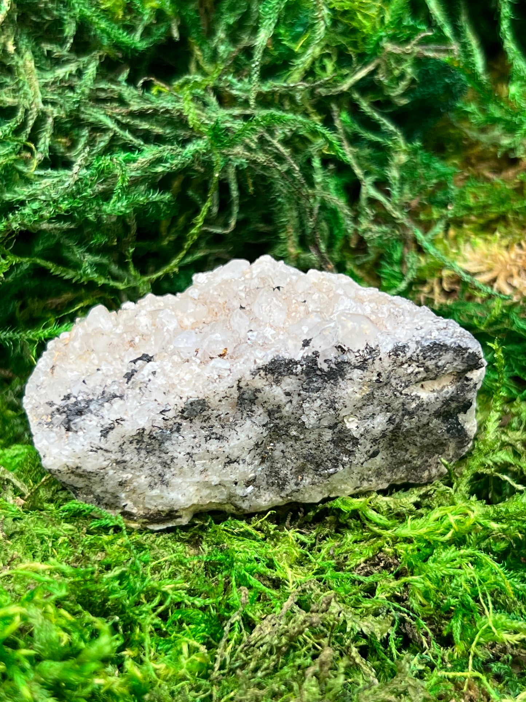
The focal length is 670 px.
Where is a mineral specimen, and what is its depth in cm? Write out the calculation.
Position in the image: (252, 393)
Edge pixels: (27, 414), (483, 372)
Span in the image = sqrt((483 - 27)**2 + (414 - 372)**2) = 458 px
True span ~ 8.8 cm
Distance from the camera = focal length * true span / span in the image = 670 * 8.8 / 458 = 12.9 cm
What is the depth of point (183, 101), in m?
0.15
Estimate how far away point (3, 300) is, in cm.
15.0
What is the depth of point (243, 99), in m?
0.15
